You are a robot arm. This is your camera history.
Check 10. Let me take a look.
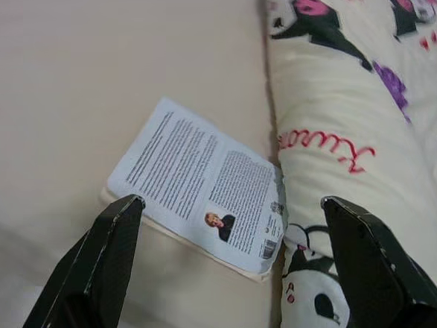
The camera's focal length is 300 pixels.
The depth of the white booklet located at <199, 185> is 11.6 inches.
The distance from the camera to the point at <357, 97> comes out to 12.5 inches.
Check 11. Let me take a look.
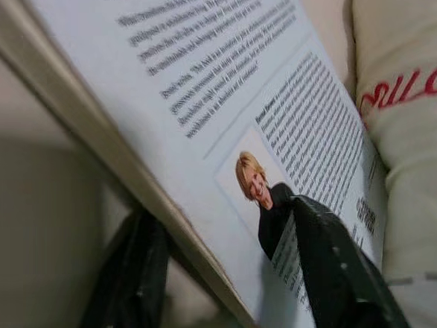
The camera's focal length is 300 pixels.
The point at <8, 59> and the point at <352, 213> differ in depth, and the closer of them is the point at <8, 59>.
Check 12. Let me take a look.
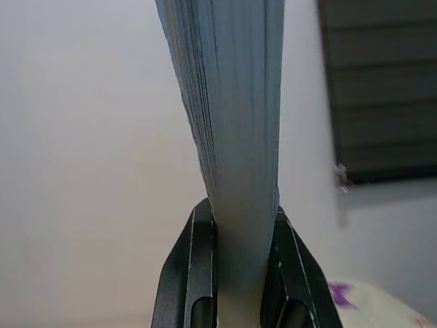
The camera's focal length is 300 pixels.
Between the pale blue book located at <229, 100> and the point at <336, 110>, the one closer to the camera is the pale blue book located at <229, 100>.
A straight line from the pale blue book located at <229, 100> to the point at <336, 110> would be 35.4 inches long.
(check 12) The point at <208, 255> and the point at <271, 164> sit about 1.0 inches from each other.
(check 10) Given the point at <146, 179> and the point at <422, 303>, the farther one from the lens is the point at <146, 179>.
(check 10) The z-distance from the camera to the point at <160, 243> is 10.8 inches.
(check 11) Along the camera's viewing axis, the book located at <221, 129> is 3.7 inches out.
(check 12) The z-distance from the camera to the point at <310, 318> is 2.4 inches.
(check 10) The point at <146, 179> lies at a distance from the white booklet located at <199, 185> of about 2.0 inches.
